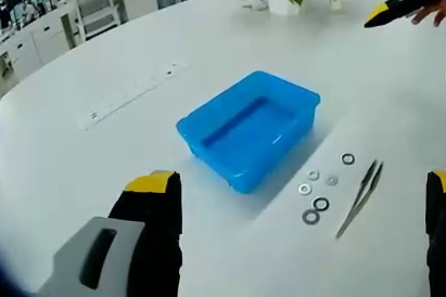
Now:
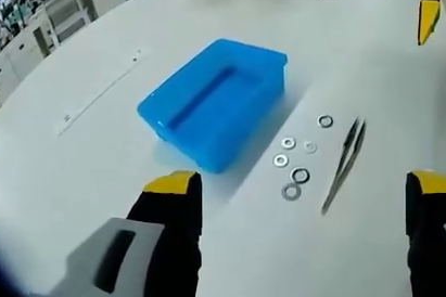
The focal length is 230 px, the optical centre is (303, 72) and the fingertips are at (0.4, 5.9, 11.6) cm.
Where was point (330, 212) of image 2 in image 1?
[344, 237]
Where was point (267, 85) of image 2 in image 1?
[298, 121]
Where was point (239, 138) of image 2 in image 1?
[268, 165]
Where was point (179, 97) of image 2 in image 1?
[216, 118]
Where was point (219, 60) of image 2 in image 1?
[256, 90]
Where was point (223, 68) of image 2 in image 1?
[257, 98]
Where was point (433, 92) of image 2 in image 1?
out of view
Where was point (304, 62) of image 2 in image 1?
[333, 98]
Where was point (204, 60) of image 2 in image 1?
[242, 88]
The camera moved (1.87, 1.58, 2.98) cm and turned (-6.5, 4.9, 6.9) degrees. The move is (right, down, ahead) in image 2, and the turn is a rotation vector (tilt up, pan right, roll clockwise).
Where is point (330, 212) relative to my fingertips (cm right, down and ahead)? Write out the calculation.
In image 1: (344, 237)
Lens distortion: too large to triangulate
Depth by eye ≈ 18.2 cm
Right of the camera ≈ 2.5 cm
Down from the camera ≈ 12.8 cm
Offset = (right, down, depth) − fingertips = (2.5, 12.8, 18.2) − (0.4, 5.9, 11.6) = (2.1, 6.9, 6.6) cm
Is that point where the fingertips would close? no
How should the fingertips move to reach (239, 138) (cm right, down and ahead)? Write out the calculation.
In image 1: (268, 165)
Lens distortion: too large to triangulate
Depth by eye ≈ 23.3 cm
Right of the camera ≈ -6.9 cm
Down from the camera ≈ 7.0 cm
Offset = (right, down, depth) − fingertips = (-6.9, 7.0, 23.3) − (0.4, 5.9, 11.6) = (-7.3, 1.1, 11.7) cm
Is that point where the fingertips would close? no
